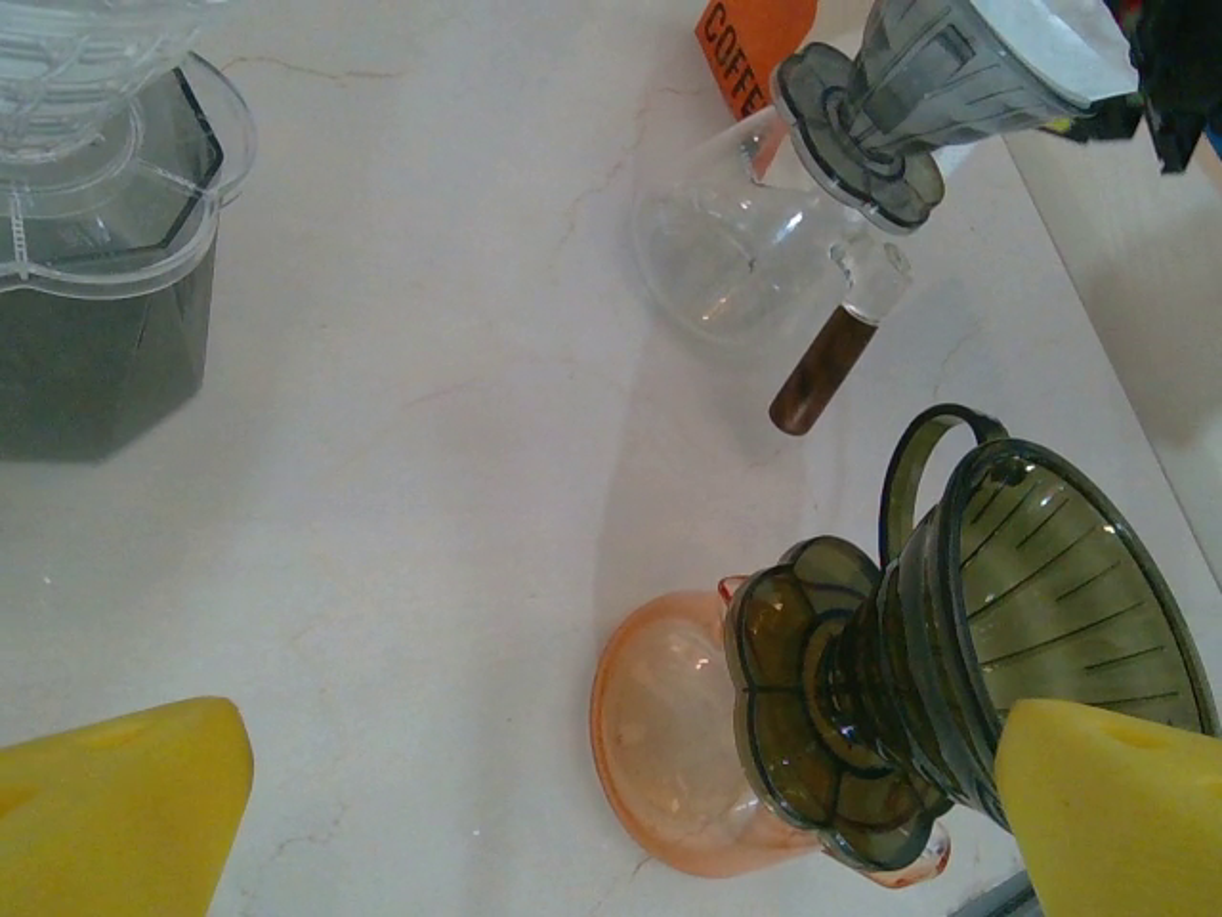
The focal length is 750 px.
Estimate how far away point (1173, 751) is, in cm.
7.4
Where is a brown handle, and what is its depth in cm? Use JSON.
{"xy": [825, 371], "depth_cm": 33.3}
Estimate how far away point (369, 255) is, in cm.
30.8
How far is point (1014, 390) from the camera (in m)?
0.55
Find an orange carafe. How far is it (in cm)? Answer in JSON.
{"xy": [669, 736], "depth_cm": 28.9}
